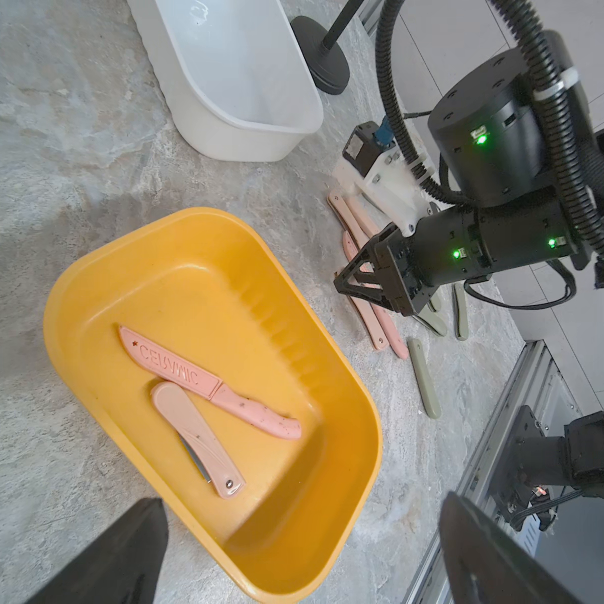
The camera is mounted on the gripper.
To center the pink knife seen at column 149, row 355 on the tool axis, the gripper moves 4.6 inches left and 2.0 inches down.
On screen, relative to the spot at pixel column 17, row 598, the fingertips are higher.
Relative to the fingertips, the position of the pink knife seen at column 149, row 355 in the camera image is higher.
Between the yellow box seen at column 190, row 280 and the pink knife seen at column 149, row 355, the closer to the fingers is the pink knife.
